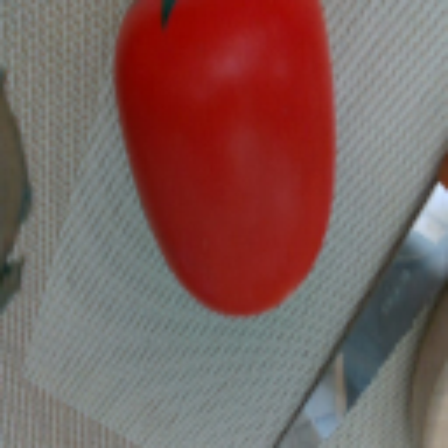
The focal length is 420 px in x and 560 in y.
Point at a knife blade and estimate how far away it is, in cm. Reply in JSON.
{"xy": [414, 274], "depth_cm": 13.1}
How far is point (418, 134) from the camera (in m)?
0.124
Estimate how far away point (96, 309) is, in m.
0.140
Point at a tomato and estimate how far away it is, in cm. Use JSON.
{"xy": [225, 106], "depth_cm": 8.7}
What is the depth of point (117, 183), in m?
0.127
